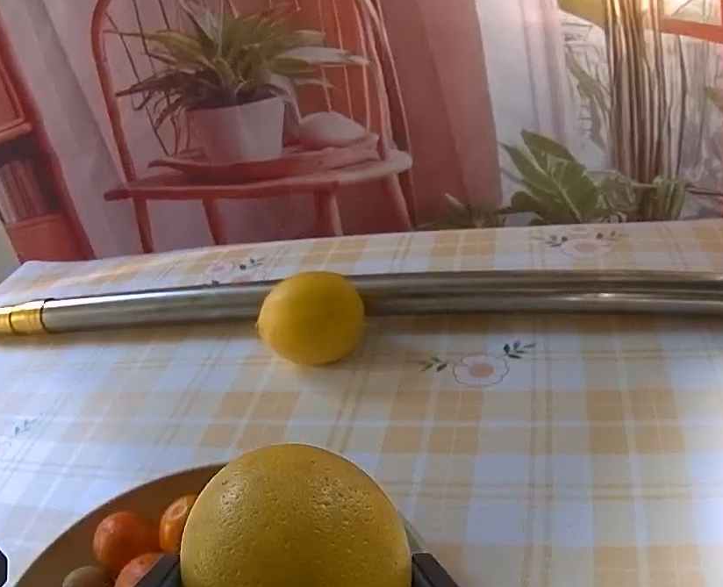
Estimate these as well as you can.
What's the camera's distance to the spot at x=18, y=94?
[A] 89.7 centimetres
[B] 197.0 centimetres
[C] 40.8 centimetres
A
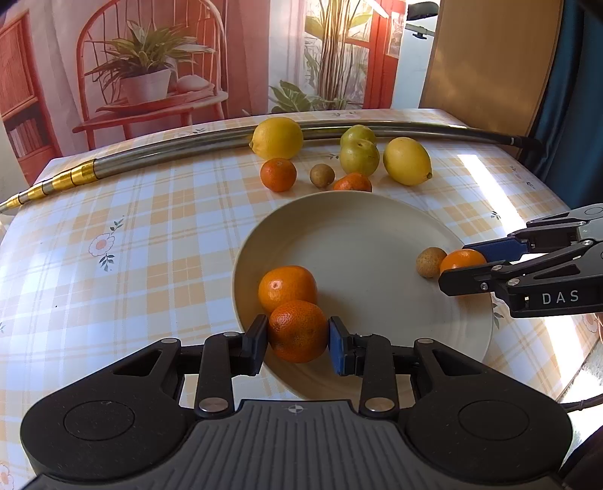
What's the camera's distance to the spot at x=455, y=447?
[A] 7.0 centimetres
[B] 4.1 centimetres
B
